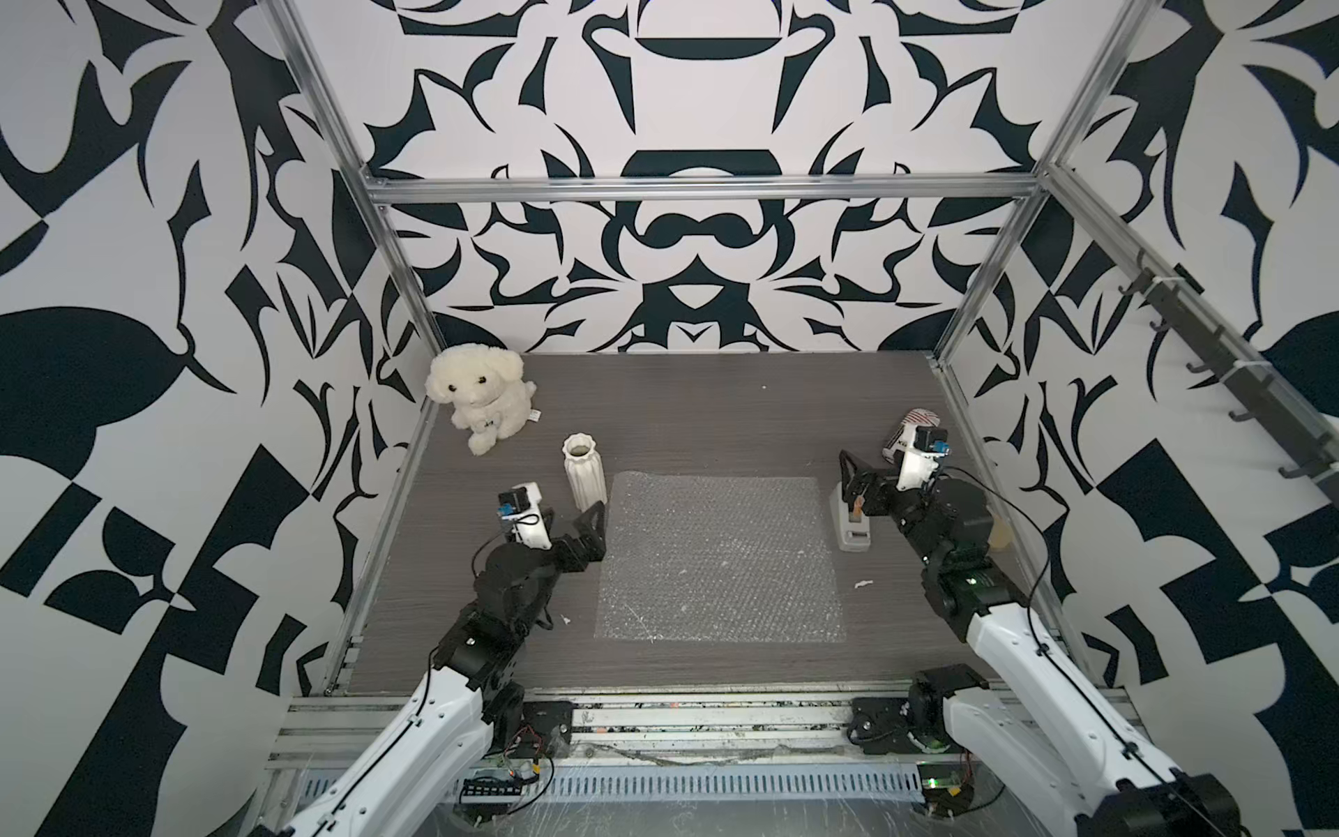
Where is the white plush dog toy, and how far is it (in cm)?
(486, 390), 94.9 cm
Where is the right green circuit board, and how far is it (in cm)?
(949, 785), 71.5 cm
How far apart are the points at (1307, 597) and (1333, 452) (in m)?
0.167
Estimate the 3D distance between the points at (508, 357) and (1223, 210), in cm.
103.8
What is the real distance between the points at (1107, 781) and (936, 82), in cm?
90.9
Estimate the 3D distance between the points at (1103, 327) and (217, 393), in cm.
125.1
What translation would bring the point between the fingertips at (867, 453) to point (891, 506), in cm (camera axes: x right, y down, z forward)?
-0.3, 6.5, -9.5
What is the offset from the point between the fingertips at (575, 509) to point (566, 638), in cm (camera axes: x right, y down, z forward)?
-2.0, 21.2, 2.9
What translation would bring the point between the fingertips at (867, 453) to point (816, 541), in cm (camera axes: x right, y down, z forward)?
-4.4, 16.8, 12.7
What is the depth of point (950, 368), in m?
1.276
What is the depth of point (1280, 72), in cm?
58.6
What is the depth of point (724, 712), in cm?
77.6
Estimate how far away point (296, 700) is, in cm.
78.8
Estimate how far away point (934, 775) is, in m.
0.727
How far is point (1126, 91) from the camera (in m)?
0.802
